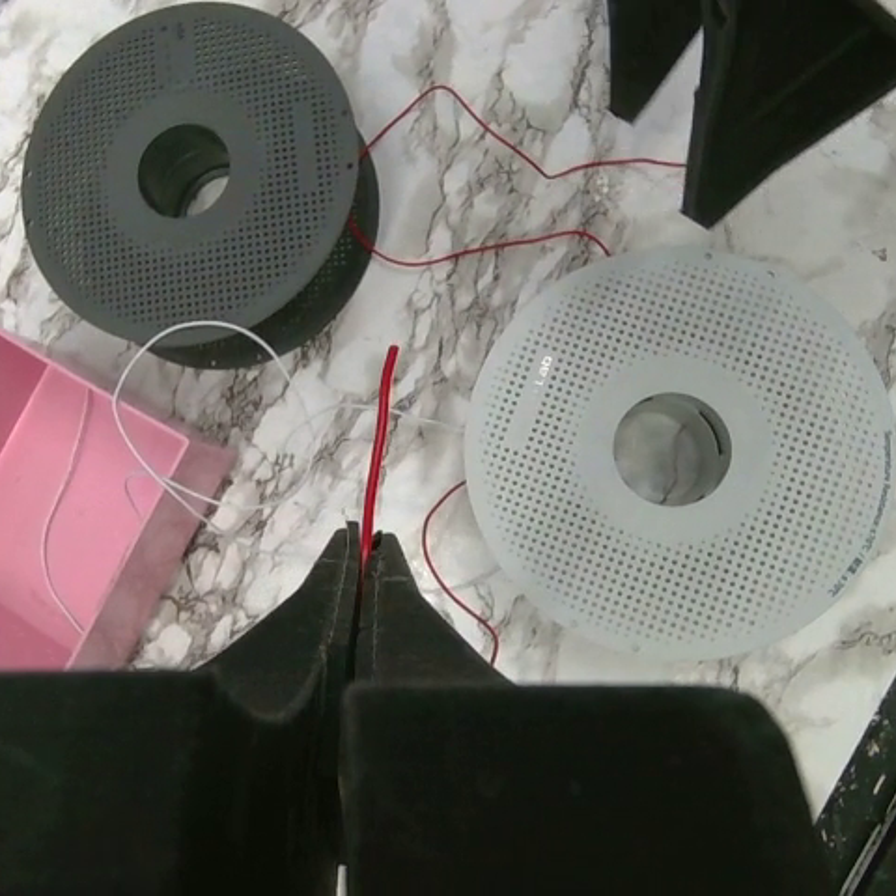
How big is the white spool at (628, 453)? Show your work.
Actual size ≈ 19.7 cm
Opposite edges: (465, 453), (891, 453)
Size in pixels = 891 − 465 = 426 px
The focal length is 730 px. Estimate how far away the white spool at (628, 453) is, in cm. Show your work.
Depth = focal length × actual size ÷ size in pixels = 730 × 19.7 ÷ 426 = 33.8 cm
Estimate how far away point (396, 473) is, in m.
0.437
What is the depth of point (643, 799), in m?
0.031
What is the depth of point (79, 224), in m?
0.412
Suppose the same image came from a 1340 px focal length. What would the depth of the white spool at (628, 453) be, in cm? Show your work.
Depth = focal length × actual size ÷ size in pixels = 1340 × 19.7 ÷ 426 = 62.0 cm
